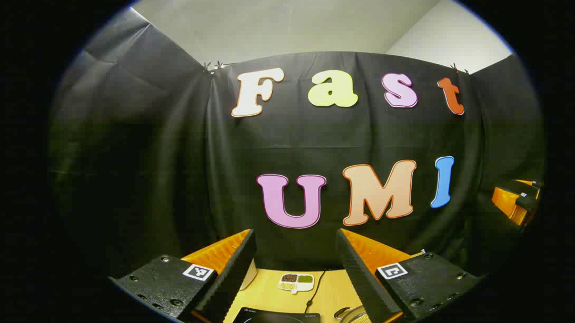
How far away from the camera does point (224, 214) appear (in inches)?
31.00

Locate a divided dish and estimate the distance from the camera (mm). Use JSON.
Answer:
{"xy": [296, 282], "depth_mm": 569}

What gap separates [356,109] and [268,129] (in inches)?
17.27

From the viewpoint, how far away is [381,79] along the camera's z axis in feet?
2.303

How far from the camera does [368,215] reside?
637 mm

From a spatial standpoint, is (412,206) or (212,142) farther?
(212,142)

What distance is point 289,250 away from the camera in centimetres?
69.6

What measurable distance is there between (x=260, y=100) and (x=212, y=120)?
0.317 metres

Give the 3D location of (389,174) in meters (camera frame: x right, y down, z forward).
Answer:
(0.441, 0.070, 0.630)

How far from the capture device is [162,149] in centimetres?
57.1

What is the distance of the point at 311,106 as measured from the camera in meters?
0.768

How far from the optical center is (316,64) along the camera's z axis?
81.5cm

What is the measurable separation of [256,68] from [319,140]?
69.3 centimetres

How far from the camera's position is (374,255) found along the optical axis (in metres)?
0.095

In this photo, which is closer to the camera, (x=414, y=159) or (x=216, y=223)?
(x=414, y=159)

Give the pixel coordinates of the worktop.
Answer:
(269, 292)

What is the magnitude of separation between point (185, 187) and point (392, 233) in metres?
1.013

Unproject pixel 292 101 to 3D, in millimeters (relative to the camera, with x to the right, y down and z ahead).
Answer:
(23, -341, 797)
